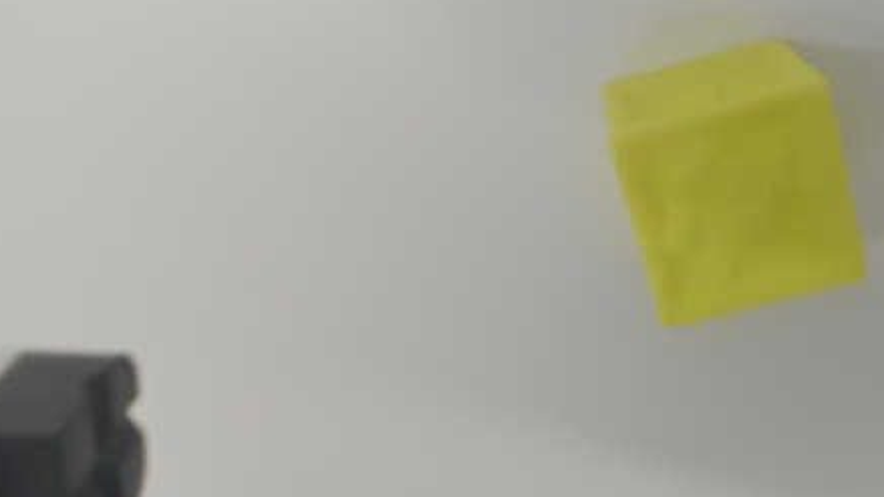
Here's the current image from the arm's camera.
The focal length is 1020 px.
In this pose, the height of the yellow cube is 4.9 centimeters.
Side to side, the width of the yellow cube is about 5.4 centimeters.
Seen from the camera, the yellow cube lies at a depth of 25.2 centimeters.
